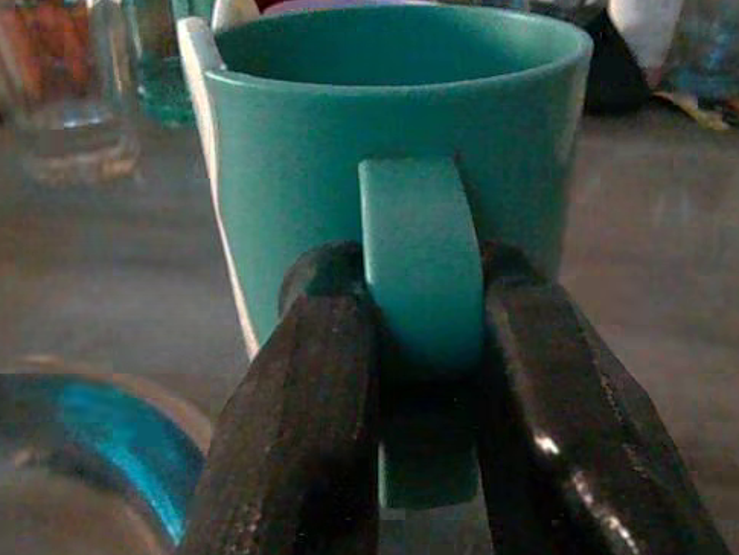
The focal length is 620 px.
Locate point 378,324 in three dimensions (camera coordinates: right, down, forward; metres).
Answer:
(0.001, 0.005, 0.074)

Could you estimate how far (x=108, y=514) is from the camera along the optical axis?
6.42 inches

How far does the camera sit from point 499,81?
95mm

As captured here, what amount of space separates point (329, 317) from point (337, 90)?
40mm

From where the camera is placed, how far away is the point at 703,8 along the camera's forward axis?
0.427 meters

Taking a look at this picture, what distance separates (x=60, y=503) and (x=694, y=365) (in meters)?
0.206

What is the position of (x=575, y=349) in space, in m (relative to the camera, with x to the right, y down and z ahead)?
(0.022, 0.008, 0.065)

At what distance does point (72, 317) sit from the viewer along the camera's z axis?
0.835 feet

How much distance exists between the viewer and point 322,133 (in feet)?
0.311

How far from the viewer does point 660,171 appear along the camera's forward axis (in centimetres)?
36.5

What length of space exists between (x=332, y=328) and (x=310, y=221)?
3.9cm

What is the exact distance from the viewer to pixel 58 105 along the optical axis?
336mm

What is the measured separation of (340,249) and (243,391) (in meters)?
0.030

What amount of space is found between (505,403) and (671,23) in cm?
46.0

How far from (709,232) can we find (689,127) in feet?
0.543

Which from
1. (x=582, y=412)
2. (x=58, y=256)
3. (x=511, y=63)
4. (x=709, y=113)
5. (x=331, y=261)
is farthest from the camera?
(x=709, y=113)

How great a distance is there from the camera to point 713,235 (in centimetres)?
29.9

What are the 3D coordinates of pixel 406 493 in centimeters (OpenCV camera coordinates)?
(0.5, 3.1, 9.1)

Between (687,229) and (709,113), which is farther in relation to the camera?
(709,113)

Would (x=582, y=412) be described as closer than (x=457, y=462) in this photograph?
Yes

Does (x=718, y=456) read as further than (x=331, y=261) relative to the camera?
Yes

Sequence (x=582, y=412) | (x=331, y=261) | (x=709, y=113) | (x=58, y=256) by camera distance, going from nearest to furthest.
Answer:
(x=582, y=412) < (x=331, y=261) < (x=58, y=256) < (x=709, y=113)

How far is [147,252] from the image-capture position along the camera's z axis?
298 millimetres
